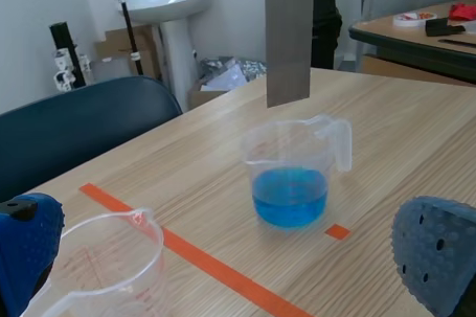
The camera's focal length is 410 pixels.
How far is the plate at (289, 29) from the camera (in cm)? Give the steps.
Real size ≈ 3.5 cm
Edges: (266, 34), (311, 34)
Size in the image = 311 - 266 = 45 px
Depth = focal length × real size / size in the image = 410 × 3.5 / 45 = 31.9 cm
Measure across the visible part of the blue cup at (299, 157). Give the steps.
Real size ≈ 11.2 cm
Edges: (294, 120), (310, 223)
Size in the image = √((310 - 294)² + (223 - 120)²) = 104 px
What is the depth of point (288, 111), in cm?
67.8
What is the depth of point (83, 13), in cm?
252.5
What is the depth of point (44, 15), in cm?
219.6
